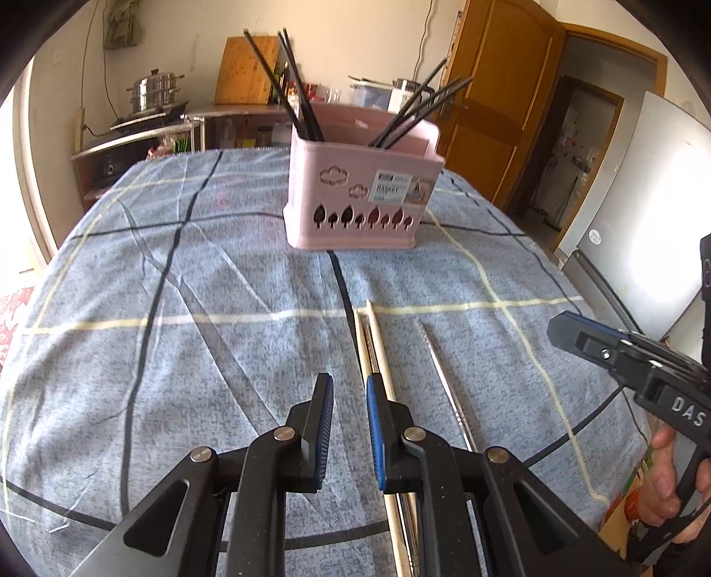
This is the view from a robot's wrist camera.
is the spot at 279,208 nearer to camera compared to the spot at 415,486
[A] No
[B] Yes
A

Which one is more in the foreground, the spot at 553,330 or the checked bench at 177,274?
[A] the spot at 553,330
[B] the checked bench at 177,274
A

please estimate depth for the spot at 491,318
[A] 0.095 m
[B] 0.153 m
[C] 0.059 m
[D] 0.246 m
D

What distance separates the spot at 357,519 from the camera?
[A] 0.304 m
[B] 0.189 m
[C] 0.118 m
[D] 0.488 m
C

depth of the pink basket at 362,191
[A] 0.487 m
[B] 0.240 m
B

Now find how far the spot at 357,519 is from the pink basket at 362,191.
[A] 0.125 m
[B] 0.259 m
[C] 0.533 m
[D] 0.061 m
B

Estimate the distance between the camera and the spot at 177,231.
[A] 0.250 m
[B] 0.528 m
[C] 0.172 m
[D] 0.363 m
A

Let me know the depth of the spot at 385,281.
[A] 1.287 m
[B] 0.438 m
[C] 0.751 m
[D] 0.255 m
D

